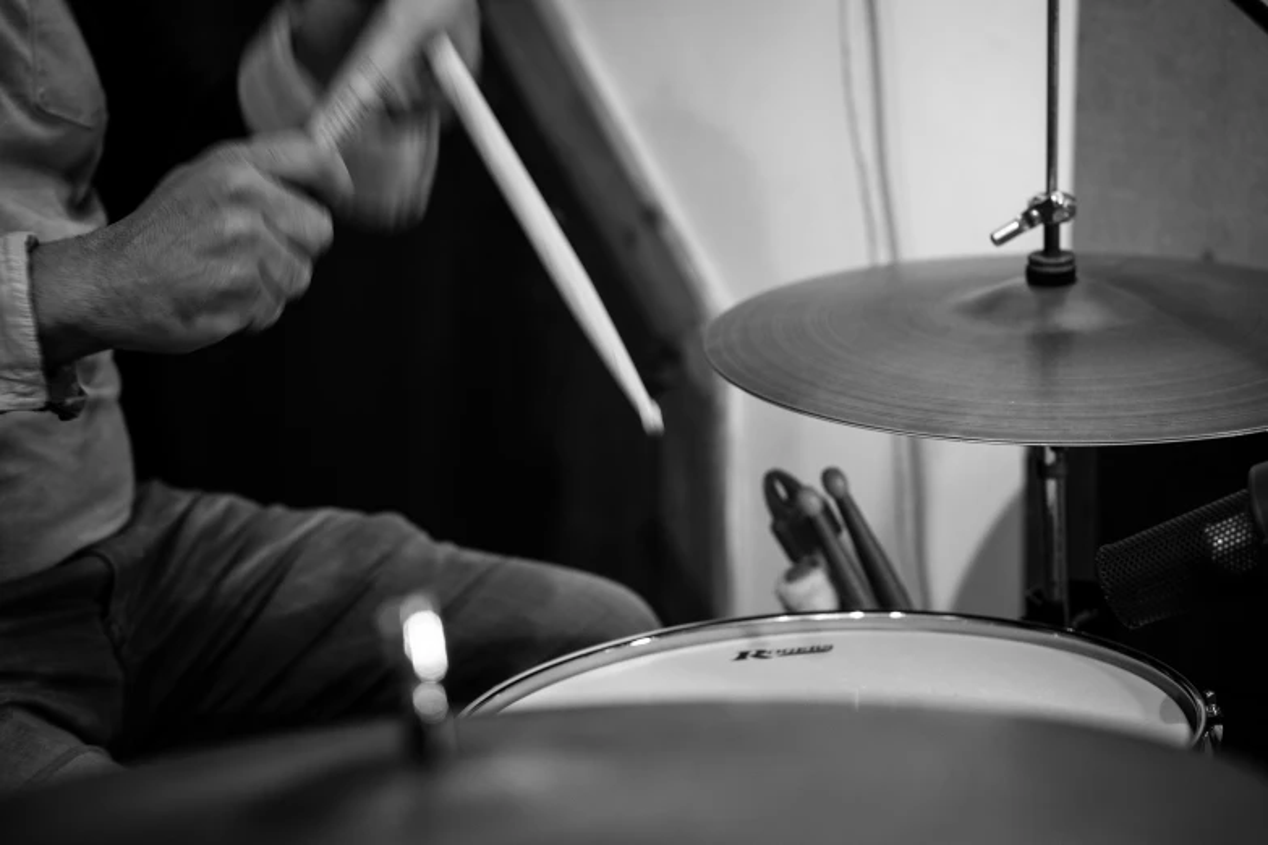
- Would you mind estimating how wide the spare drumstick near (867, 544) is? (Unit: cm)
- About 1.6 cm, judging by the image.
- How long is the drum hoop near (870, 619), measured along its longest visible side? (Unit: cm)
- I make the drum hoop near (870, 619) about 34.2 cm.
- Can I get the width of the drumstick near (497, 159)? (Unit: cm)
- Maybe 1.5 cm.
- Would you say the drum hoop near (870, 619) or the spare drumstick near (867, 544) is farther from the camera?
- The spare drumstick is the more distant one.
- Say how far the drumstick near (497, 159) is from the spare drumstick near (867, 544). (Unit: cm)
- Looks like 41.4 cm.
